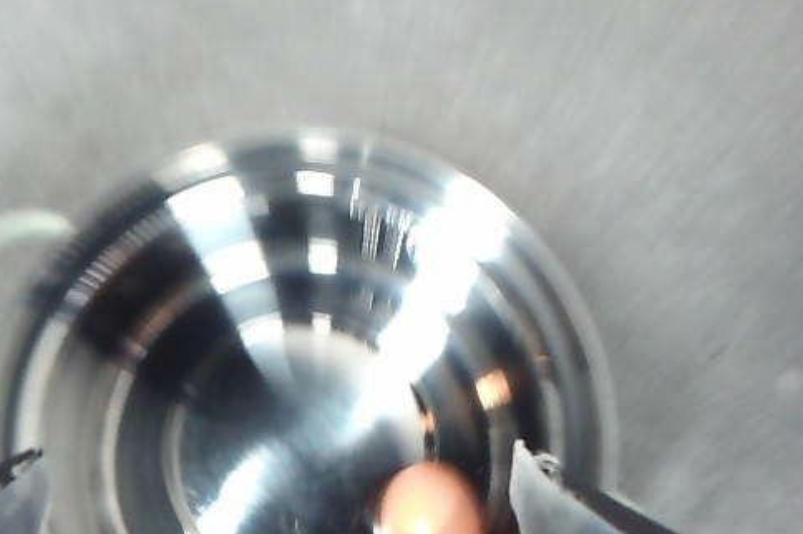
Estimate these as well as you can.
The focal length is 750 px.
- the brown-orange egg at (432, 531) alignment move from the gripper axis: 5.7 centimetres right, 12.0 centimetres down
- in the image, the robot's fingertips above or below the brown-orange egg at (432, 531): above
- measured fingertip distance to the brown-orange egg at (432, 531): 19.5 centimetres
